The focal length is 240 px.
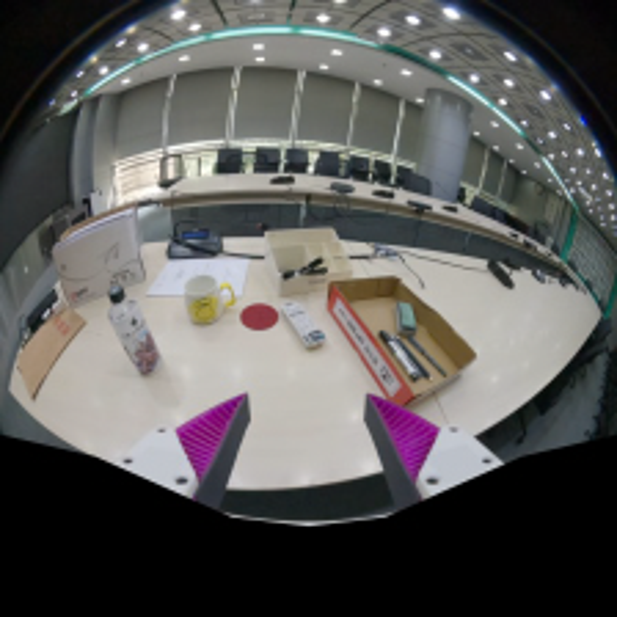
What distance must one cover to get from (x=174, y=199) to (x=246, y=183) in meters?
0.645

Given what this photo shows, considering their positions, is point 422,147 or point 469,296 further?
point 422,147

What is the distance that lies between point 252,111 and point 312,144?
1582 millimetres

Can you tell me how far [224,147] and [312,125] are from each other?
1.957 meters

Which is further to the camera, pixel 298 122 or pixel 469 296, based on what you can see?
pixel 298 122

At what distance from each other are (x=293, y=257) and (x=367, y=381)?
0.416 metres

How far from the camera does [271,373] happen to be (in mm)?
446

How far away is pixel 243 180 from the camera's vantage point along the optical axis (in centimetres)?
196.4

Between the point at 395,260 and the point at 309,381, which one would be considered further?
the point at 395,260

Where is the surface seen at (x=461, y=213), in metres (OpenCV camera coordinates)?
(1.785, -1.105, 2.261)

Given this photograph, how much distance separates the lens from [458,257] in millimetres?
1080

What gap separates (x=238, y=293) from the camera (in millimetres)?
620

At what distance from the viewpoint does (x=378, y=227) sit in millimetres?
2549

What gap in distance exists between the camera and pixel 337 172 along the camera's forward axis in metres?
4.550

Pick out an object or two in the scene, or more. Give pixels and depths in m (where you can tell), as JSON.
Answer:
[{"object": "red disc", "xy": [260, 318], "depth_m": 0.560}, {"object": "clear water bottle", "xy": [130, 337]}, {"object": "open cardboard box", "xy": [400, 337], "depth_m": 0.557}, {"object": "desk", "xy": [510, 345], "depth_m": 0.575}, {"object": "yellow cup", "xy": [210, 301], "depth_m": 0.493}]

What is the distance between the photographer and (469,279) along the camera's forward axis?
89.3 centimetres

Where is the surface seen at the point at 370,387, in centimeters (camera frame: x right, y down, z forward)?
(11.8, 15.6, 44.4)

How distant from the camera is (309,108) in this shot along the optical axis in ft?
12.616
